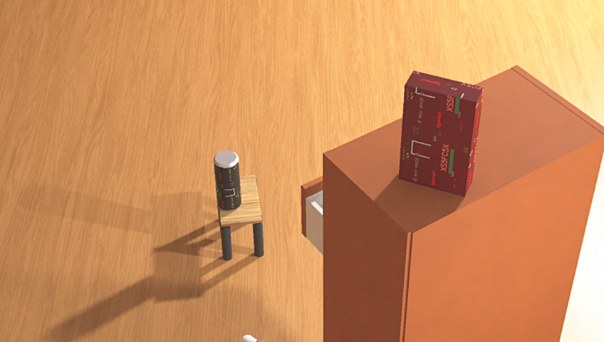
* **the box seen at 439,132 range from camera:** 146 cm
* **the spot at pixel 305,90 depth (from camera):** 280 cm
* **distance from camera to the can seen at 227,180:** 223 cm
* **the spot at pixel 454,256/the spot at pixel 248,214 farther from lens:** the spot at pixel 248,214
